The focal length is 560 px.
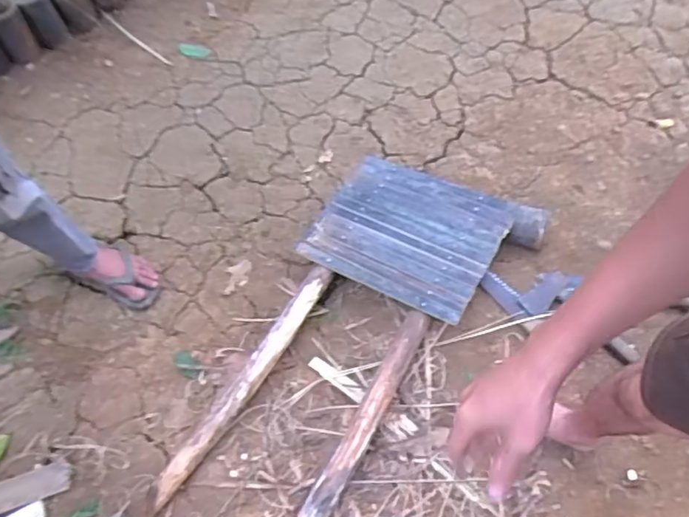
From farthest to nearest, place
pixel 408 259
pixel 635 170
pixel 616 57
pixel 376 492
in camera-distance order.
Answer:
pixel 616 57 → pixel 635 170 → pixel 408 259 → pixel 376 492

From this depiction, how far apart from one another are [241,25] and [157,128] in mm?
500

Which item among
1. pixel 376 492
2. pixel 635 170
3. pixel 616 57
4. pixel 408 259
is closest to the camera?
pixel 376 492

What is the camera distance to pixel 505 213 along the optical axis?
1.330 metres

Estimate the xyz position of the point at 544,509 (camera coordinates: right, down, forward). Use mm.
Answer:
(398, 501, 1114)

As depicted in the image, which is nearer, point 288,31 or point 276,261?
point 276,261

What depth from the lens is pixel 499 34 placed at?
1801mm

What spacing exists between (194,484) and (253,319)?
15.06 inches

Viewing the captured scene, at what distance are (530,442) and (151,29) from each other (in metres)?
1.826

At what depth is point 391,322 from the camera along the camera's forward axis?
1314 mm

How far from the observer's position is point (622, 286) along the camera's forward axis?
0.432 meters

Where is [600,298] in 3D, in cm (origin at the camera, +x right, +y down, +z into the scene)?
(20.1, 3.1, 44.2)

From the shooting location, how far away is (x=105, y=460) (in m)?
1.154

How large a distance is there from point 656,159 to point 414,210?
69.6cm

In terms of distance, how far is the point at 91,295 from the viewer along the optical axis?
133.5 centimetres

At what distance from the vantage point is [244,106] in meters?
1.662

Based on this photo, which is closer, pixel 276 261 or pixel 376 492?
pixel 376 492

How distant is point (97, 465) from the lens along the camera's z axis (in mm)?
1148

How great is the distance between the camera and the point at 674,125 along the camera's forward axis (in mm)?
1558

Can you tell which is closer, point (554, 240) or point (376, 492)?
point (376, 492)

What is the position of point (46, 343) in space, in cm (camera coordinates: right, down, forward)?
(-68.8, 19.7, 128.4)

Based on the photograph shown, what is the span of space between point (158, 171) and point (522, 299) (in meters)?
1.022

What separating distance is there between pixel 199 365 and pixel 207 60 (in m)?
1.029
